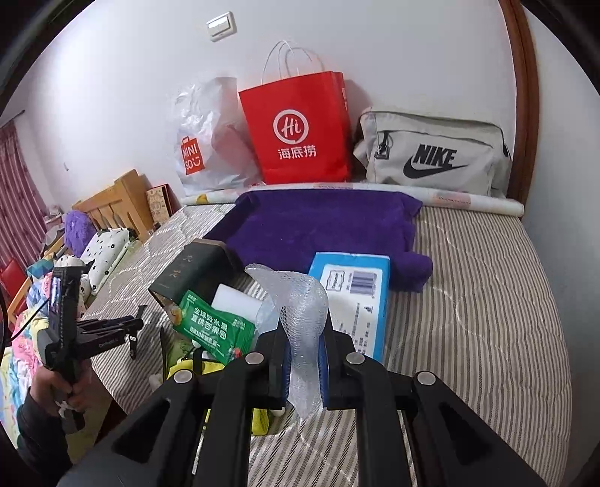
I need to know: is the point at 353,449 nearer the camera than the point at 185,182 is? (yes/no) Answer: yes
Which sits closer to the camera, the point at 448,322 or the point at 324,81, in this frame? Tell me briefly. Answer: the point at 448,322
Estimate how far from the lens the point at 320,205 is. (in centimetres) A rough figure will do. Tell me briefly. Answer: Roughly 46 centimeters from the viewpoint.
